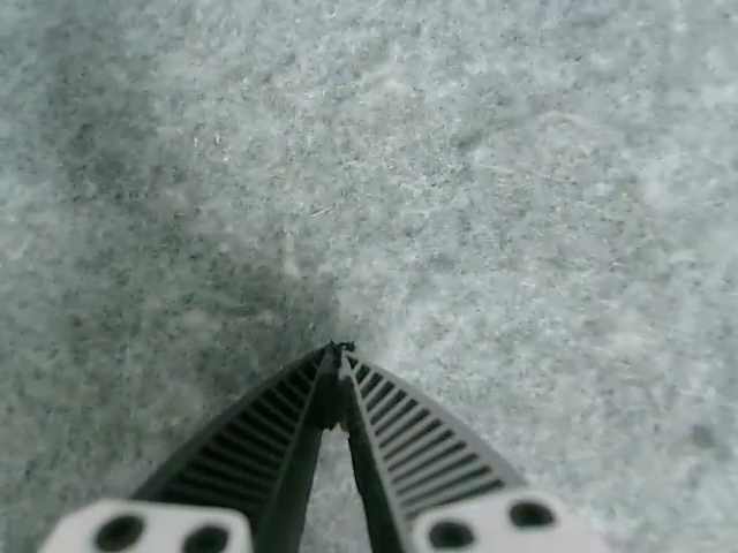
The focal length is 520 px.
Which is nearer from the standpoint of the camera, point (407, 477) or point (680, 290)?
point (407, 477)

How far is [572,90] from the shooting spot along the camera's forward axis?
5.35 inches

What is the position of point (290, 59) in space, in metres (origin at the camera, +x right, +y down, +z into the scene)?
(-0.022, -0.058, 0.141)

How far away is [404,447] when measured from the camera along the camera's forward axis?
93 mm

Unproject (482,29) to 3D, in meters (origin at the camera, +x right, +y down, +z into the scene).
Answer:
(0.030, -0.065, 0.138)

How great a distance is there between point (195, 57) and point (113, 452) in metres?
0.107

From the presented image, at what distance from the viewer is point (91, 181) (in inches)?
5.56

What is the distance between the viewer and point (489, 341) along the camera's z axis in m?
0.132

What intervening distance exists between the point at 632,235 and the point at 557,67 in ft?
0.157

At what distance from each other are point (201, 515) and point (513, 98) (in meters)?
0.119

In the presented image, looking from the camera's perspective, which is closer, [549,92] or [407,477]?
[407,477]

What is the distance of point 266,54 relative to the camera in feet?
0.463

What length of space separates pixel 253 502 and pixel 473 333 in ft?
0.232

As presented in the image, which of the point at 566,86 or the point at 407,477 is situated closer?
the point at 407,477

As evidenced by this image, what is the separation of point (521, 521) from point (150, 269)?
0.357ft

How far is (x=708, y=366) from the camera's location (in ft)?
0.421

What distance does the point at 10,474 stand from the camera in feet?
0.448

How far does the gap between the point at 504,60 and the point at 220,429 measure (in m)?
0.114

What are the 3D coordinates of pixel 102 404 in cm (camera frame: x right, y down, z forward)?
(-7.0, 3.4, 13.6)

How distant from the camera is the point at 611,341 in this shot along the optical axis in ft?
0.428

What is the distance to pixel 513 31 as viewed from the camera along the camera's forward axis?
0.452ft
